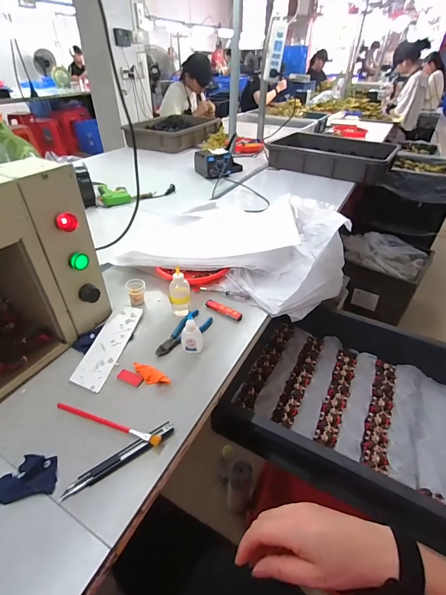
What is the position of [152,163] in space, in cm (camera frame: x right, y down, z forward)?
(-30.9, -58.4, 133.3)

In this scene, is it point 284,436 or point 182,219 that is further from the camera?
point 182,219

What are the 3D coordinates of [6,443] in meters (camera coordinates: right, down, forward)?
(-0.278, 0.187, 0.393)

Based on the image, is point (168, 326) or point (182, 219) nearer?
point (168, 326)

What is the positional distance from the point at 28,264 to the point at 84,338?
0.160 m

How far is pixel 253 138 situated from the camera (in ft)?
5.583

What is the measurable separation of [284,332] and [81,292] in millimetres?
554

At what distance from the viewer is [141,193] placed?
105.2cm

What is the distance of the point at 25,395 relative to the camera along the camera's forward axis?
0.444 meters

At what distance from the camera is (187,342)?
1.673 ft

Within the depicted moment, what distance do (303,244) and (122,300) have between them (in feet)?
1.502

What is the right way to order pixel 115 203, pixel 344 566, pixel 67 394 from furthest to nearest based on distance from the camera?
pixel 115 203, pixel 67 394, pixel 344 566

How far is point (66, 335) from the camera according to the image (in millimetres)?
512

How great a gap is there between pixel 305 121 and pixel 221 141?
28.00 inches

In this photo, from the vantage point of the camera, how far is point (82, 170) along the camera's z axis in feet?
3.062

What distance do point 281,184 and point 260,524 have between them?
1273 mm

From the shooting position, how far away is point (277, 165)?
1360mm

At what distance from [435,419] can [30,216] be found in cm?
85.9

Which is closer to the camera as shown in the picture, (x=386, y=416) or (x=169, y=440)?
(x=169, y=440)

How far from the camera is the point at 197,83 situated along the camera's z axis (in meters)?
2.027

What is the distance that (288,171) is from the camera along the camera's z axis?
135.1 centimetres

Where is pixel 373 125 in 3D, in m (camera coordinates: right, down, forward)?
(1.171, -1.336, 2.376)

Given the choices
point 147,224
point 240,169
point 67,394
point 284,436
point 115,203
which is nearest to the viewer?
point 67,394
